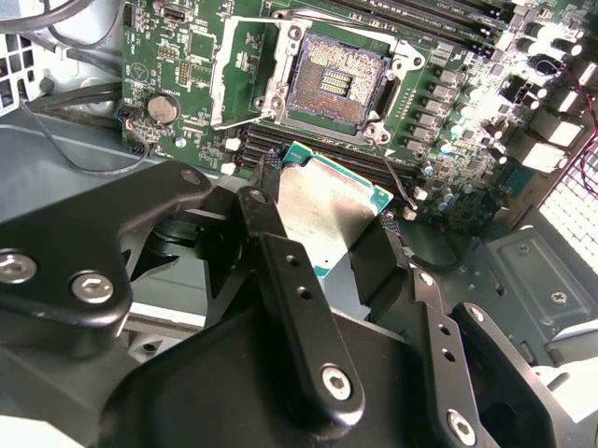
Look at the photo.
extra camera distance the spot at (420,307) compared to the spot at (199,417) (meters): 0.046
front-most of the spot at (583,113), the spot at (451,243): spot at (583,113)
which farther the spot at (416,204) vs the spot at (16,273): spot at (416,204)
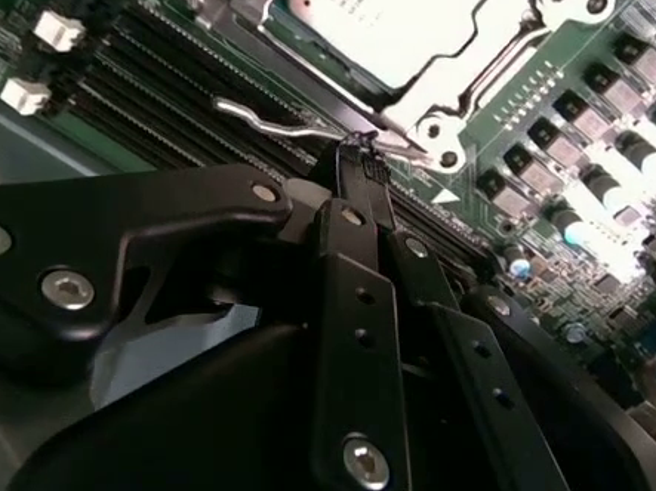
extra camera distance the spot at (590,324) compared to the spot at (567,86) (meters): 0.047
front-most of the spot at (283,12), the spot at (86,311): spot at (86,311)
which farther the spot at (356,379) vs the spot at (157,31): spot at (157,31)
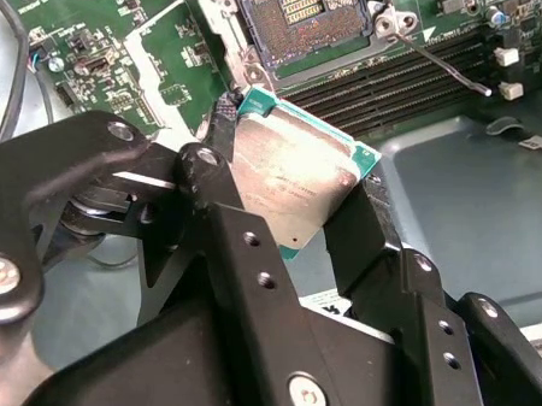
extra camera distance the spot at (398,45) compared to the spot at (490,222) (meters): 0.034
front-most of the spot at (169,364), the spot at (186,36): spot at (169,364)
which farther the spot at (281,274) vs the spot at (84,84): spot at (84,84)
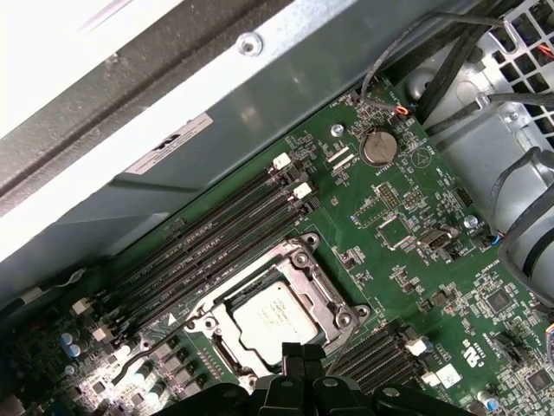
which farther the spot at (314,47) vs the spot at (300,201): spot at (300,201)
